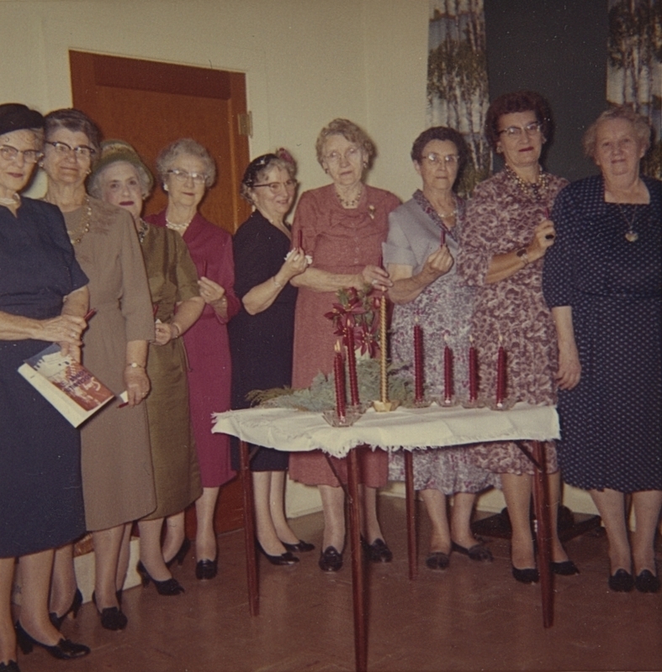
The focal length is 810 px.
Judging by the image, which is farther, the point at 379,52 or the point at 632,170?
the point at 379,52

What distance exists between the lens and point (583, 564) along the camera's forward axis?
3.35 m

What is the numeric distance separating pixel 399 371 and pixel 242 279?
0.78 metres

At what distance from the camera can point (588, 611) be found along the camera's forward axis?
281 cm

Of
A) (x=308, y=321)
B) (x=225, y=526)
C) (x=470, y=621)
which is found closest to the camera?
(x=470, y=621)

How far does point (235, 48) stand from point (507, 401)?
102 inches

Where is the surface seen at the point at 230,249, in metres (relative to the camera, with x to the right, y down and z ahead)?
(-0.44, -0.38, 3.55)

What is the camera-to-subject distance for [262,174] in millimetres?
3557

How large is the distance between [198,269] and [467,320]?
3.77ft

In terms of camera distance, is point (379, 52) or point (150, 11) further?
point (379, 52)

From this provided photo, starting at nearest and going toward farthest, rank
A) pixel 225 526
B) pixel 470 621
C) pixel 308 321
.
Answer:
pixel 470 621 → pixel 308 321 → pixel 225 526

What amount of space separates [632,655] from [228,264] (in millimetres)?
2150

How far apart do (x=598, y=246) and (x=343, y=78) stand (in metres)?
2.35

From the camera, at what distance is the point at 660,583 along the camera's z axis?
300 centimetres

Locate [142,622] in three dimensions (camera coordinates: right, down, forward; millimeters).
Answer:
(-678, 1034, 2926)

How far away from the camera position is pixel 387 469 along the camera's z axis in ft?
11.3

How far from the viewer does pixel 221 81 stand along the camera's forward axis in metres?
4.17

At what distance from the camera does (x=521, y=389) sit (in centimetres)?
305

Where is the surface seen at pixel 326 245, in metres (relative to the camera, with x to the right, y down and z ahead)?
(-0.02, -0.37, 3.36)

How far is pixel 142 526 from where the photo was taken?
3.19 m

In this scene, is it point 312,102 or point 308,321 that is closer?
point 308,321

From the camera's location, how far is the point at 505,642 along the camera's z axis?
8.50 feet

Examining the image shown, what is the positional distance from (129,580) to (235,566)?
0.46 metres
